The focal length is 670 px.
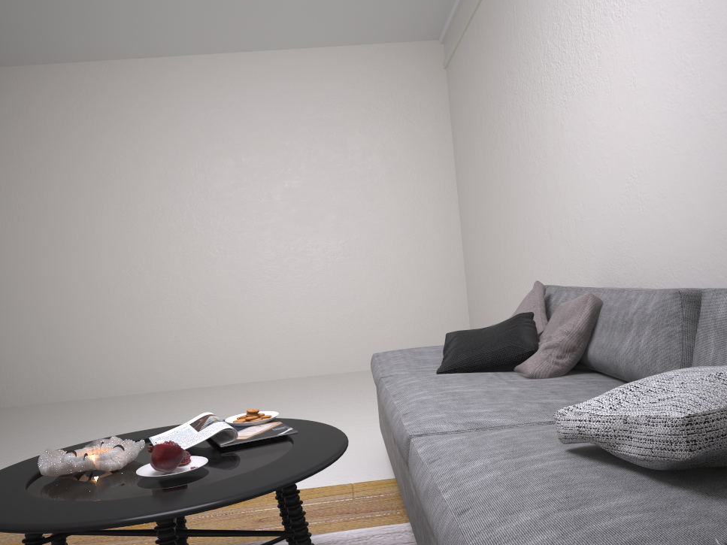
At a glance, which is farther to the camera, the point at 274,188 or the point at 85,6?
the point at 274,188

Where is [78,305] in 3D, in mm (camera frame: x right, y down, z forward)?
(-2706, 315, 6435)

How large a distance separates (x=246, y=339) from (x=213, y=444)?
183 inches

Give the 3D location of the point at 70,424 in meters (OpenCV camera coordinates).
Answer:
(-2.21, 1.14, 5.10)

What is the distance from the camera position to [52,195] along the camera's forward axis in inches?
254

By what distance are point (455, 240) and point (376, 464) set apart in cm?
378

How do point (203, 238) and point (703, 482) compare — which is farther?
point (203, 238)

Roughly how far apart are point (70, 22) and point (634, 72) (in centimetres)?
471

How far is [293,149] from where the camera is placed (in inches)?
258

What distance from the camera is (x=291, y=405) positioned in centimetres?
498

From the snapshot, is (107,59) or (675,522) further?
(107,59)

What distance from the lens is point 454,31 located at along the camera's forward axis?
20.0 feet

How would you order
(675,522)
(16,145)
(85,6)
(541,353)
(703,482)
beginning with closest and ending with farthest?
(675,522) → (703,482) → (541,353) → (85,6) → (16,145)

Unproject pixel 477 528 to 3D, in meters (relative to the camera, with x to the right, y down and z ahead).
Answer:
(0.19, 0.42, 1.09)

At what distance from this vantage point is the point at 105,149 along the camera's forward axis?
6476mm

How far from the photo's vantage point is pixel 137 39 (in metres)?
6.03

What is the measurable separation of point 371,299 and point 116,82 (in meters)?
3.22

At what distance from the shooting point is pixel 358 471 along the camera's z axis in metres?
3.06

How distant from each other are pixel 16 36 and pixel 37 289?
2.26 metres

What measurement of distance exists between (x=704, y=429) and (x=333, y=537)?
58.3 inches

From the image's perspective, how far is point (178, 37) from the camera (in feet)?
19.9

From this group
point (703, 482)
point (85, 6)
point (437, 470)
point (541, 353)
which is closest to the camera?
point (703, 482)

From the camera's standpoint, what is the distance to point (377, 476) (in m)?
2.96
